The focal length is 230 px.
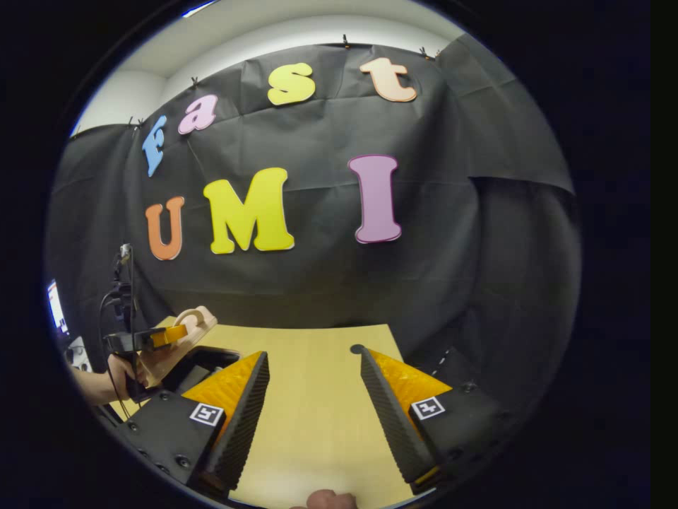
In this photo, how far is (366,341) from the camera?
31.87 inches

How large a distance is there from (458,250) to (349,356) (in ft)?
1.98

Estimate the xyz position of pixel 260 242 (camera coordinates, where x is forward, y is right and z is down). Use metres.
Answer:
(0.811, -0.280, -0.053)

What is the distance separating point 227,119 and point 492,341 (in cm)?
157.5

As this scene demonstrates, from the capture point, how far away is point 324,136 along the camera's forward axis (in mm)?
743

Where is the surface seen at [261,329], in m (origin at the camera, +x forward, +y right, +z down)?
(0.895, -0.321, 0.354)

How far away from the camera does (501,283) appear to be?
0.79m

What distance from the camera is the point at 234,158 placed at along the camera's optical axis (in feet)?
2.55

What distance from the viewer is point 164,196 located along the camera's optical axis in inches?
32.82

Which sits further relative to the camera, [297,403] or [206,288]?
[206,288]

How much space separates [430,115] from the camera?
72.4 centimetres

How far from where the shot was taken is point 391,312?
867 mm

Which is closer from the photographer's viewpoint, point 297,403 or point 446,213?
point 297,403

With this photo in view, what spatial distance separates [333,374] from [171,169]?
1182 millimetres

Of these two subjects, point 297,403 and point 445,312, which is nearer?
point 297,403

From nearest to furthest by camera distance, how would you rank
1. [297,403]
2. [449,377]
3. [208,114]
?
[297,403]
[208,114]
[449,377]

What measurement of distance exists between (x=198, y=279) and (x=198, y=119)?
848mm

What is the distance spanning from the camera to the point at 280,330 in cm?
89.0

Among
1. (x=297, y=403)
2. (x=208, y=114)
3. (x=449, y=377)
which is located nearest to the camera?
(x=297, y=403)

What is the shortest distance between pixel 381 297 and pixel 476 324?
1.715 feet

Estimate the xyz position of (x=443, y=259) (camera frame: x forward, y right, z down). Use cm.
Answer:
(83.8, 40.5, 1.1)

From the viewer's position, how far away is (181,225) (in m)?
0.84

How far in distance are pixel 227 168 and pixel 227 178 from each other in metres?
0.05
